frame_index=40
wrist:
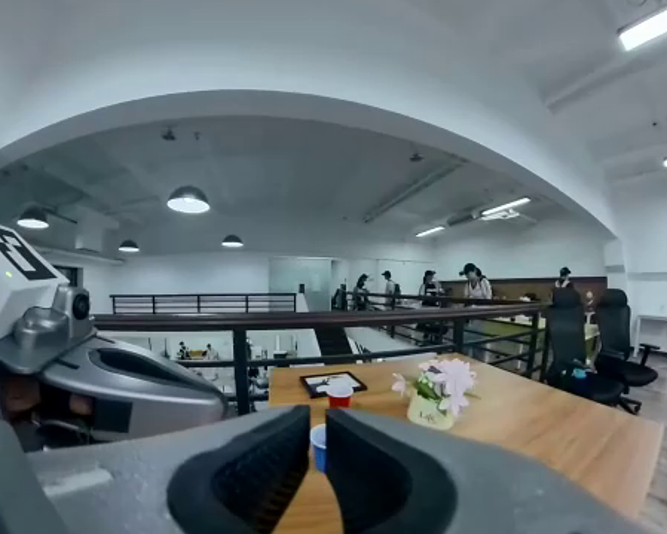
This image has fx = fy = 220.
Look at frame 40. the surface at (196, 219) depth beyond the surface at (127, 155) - 237 centimetres.
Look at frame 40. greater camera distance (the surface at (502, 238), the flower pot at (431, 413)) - The surface at (502, 238).
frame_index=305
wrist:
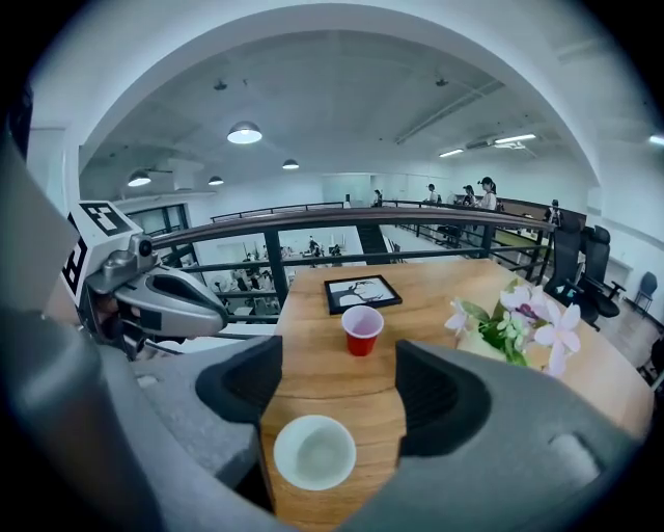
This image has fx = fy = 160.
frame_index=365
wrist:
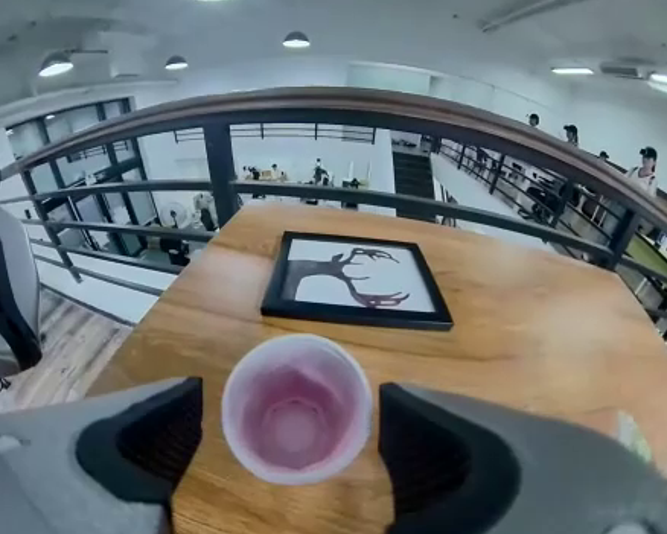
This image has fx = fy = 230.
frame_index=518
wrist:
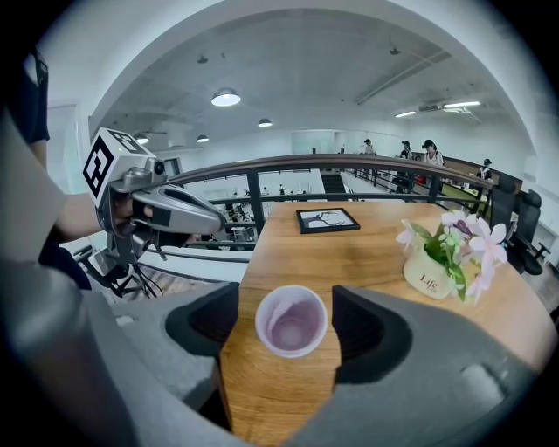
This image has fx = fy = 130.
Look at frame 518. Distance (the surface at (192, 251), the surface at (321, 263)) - 141 centimetres.
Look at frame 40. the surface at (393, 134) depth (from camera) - 146 centimetres.
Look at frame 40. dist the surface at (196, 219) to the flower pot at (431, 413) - 583 centimetres.
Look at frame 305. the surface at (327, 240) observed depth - 516 centimetres.
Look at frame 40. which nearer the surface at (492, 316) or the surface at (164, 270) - The surface at (492, 316).
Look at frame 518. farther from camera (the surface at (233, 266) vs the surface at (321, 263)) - The surface at (233, 266).
